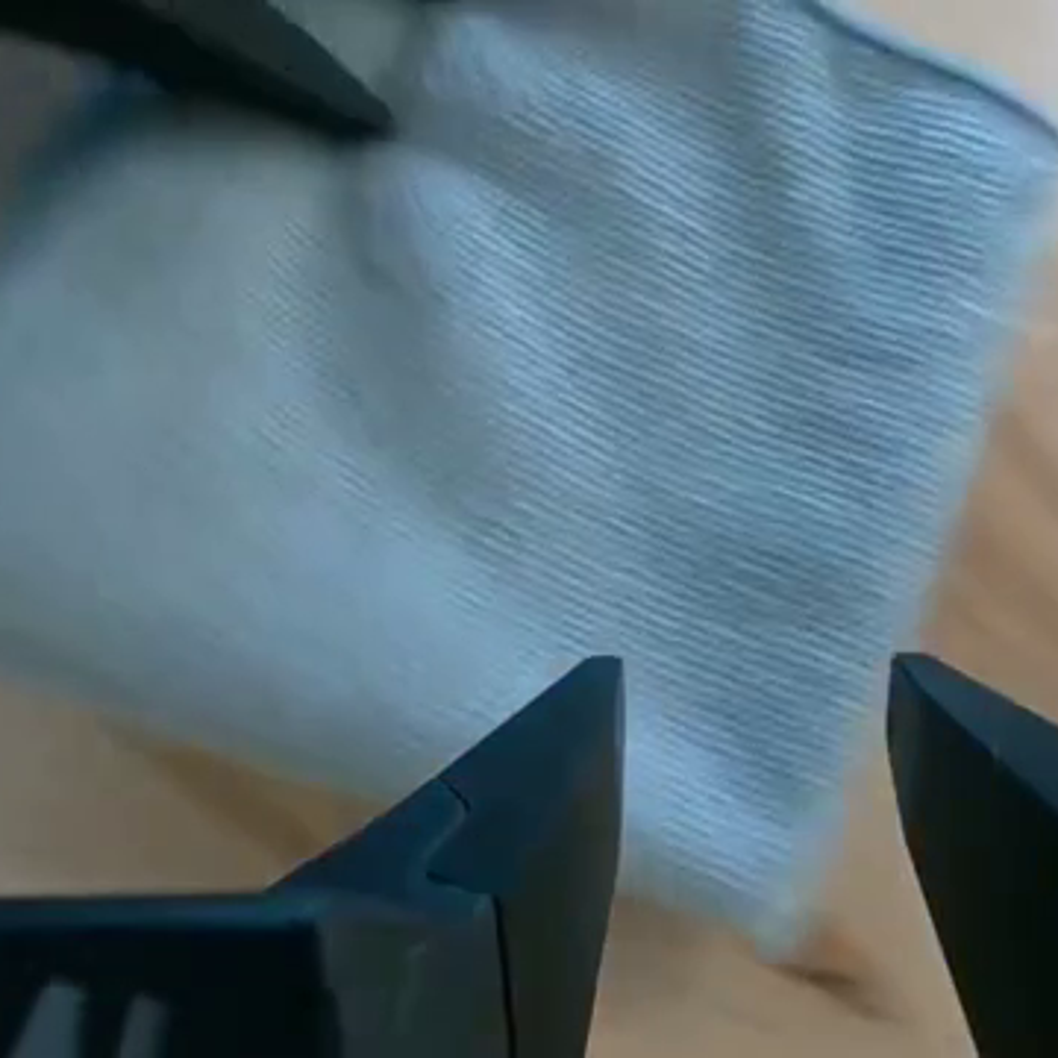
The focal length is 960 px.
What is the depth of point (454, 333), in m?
0.158
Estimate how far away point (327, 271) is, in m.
0.157
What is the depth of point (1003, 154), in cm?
17.4
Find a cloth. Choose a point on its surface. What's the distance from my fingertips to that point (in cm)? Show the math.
Where the fingertips would meet: at (763, 696), depth ~ 10.9 cm
Cloth: at (362, 427), depth ~ 15.6 cm
Ahead = object depth - fingertip depth = 15.6 - 10.9 = 4.7 cm
Right of the fingertips ~ -6.1 cm
Down from the fingertips ~ -3.6 cm
Straight-line distance = sqrt(ahead**2 + right**2 + down**2) = sqrt(4.7**2 + (-6.1)**2 + (-3.6)**2) = 8.5 cm
